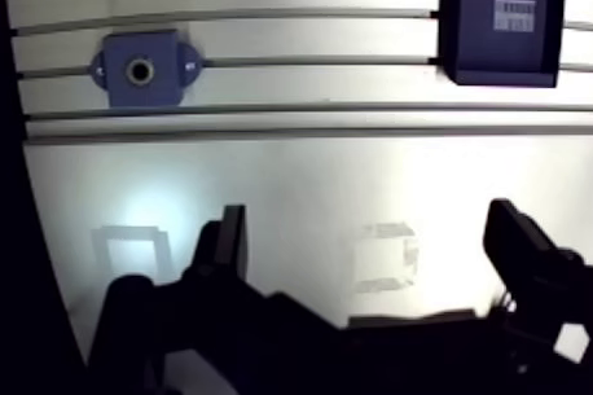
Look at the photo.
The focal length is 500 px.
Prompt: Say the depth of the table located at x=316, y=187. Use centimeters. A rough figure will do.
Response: 55 cm

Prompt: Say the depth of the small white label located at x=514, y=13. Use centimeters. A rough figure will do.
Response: 48 cm

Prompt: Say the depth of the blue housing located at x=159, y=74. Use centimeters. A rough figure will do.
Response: 48 cm

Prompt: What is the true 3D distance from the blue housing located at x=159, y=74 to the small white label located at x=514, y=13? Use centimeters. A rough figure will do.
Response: 38 cm

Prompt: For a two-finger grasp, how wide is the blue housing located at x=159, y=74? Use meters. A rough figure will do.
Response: 0.08 m

